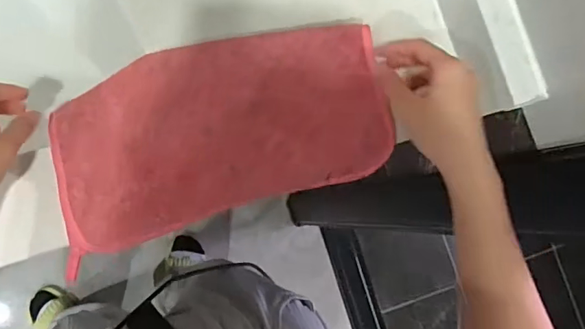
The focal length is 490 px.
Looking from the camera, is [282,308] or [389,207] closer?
[282,308]

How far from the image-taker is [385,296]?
1313 mm

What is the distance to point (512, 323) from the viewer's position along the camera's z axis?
353 mm

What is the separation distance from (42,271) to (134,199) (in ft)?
2.941

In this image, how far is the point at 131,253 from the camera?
3.773ft

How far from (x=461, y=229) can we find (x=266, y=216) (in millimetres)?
933

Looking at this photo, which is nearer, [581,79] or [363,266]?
[581,79]

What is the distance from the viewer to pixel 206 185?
1.300 ft

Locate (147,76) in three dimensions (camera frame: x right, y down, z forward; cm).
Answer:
(-12.2, -7.4, 39.6)

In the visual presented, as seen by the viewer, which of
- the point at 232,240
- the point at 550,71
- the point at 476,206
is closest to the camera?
the point at 476,206

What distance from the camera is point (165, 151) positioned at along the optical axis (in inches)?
15.35

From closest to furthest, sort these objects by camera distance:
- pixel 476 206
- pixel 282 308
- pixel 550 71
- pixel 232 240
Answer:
pixel 476 206, pixel 550 71, pixel 282 308, pixel 232 240

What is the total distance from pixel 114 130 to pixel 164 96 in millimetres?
50

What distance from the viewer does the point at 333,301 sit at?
1.296 metres

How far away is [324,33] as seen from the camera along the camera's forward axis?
43.6 cm

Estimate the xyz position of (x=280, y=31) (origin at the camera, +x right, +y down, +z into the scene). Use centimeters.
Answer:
(-1.2, -11.8, 43.1)

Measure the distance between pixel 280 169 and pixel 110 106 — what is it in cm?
15.3

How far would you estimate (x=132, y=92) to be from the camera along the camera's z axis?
0.393 metres

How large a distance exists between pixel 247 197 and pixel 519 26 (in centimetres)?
26.4

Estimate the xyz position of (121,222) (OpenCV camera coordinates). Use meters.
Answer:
(-0.137, 0.047, 0.374)

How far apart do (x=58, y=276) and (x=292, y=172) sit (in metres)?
0.939

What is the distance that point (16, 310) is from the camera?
3.514 ft
